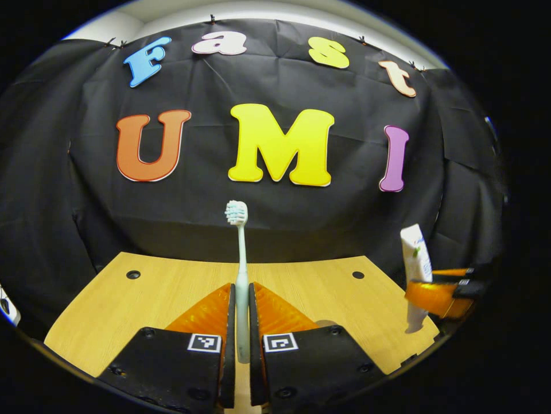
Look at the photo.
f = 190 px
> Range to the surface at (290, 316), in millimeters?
91 mm.
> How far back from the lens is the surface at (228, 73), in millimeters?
479 mm.
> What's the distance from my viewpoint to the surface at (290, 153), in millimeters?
561 mm.
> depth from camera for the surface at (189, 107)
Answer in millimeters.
477 mm.
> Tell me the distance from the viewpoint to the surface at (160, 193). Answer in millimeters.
504 mm.
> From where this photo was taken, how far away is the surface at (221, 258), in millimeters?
610 mm.
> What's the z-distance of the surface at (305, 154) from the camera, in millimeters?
570 mm.
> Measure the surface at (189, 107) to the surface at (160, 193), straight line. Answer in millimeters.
343 mm.
